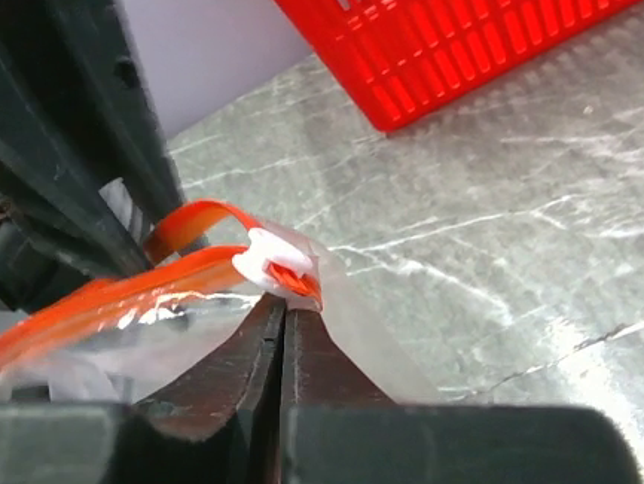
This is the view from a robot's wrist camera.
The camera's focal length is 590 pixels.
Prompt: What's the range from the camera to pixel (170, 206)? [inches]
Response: 7.7 in

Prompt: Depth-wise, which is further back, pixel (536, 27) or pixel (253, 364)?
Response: Pixel (536, 27)

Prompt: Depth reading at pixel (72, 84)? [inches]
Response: 7.3 in

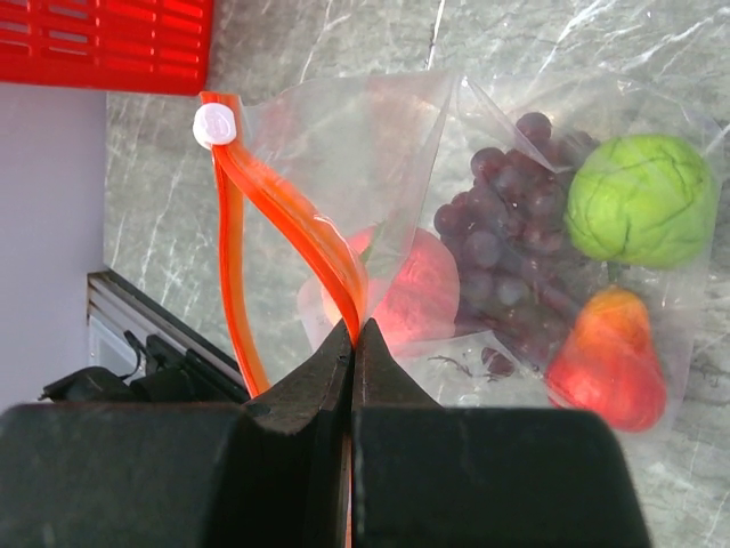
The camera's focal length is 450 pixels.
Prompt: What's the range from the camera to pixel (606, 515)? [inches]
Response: 1.1 in

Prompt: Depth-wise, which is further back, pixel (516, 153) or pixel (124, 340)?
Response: Pixel (124, 340)

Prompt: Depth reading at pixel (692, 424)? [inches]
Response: 10.2 in

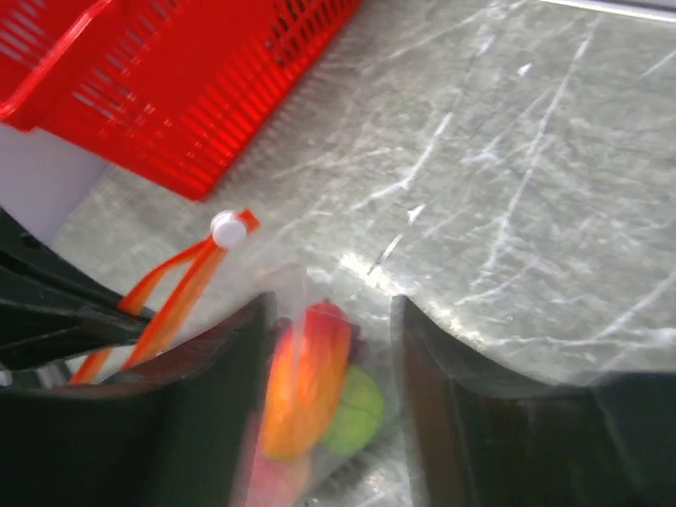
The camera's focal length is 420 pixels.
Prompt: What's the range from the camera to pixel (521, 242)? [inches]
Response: 14.8 in

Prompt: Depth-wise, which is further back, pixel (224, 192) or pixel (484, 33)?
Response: Pixel (224, 192)

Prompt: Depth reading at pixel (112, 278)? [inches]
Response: 22.8 in

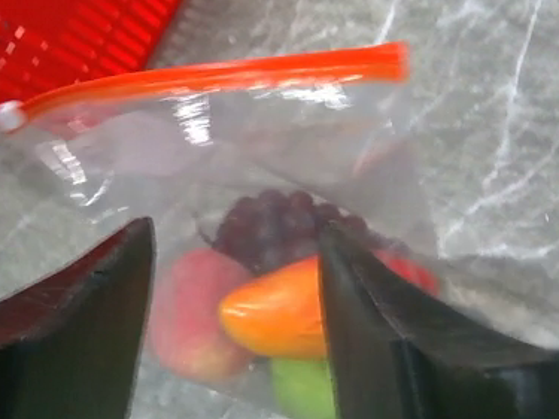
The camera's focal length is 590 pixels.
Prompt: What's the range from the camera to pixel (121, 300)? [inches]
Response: 4.5 in

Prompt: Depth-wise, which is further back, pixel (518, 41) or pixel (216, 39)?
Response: Pixel (216, 39)

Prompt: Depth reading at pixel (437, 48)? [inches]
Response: 17.1 in

